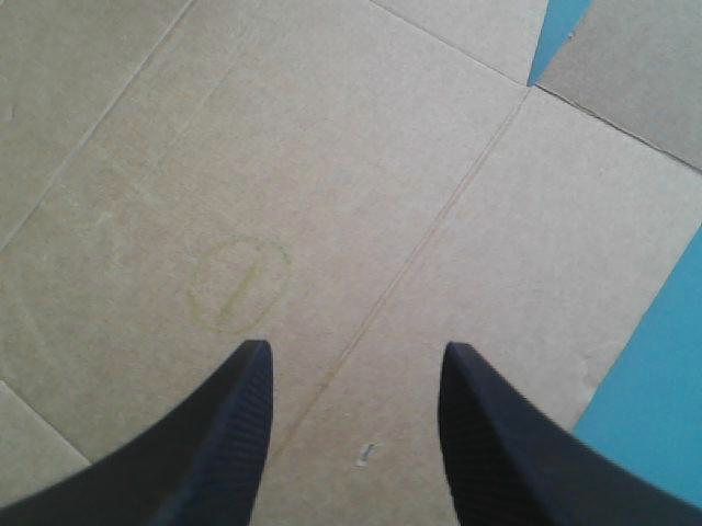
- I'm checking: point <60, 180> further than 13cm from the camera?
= yes
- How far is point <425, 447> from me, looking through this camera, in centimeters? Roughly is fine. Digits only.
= 25
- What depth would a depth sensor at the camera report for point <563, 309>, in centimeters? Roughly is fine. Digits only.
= 27
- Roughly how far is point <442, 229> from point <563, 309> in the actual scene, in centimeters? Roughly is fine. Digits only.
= 7
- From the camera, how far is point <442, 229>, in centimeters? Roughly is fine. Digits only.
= 28
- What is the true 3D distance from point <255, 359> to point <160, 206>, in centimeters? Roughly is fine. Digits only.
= 21
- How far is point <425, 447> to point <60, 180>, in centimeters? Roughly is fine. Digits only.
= 24
